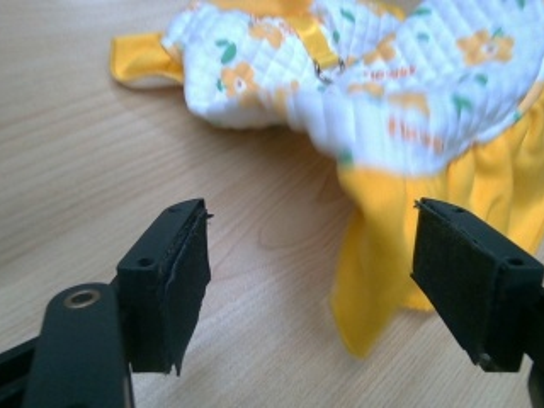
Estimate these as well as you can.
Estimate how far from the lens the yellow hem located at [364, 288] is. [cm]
14.7 centimeters.

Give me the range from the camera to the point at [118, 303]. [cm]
6.7 centimeters.

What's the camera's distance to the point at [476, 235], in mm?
78 millimeters.

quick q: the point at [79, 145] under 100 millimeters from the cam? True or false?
False.

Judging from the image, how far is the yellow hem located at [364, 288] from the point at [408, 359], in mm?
40 millimeters.

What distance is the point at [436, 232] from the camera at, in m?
0.090 meters.

